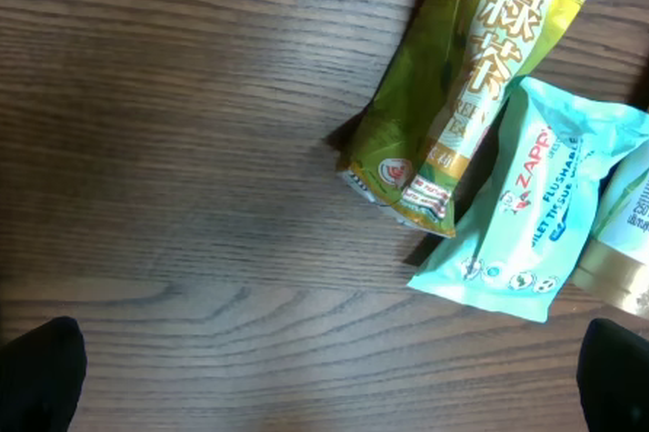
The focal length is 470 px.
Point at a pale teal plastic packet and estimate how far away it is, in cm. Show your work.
Pixel: (498, 269)
Edge pixels: (481, 308), (593, 100)
Apparent span = sqrt((593 - 481)**2 + (308 - 100)**2) = 236 px
Real span ~ 11.6 cm
Distance from the camera = focal length * real span / apparent span = 470 * 11.6 / 236 = 23.1 cm
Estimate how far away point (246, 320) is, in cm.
25.9
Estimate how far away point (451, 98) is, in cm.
17.8
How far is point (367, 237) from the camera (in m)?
0.25
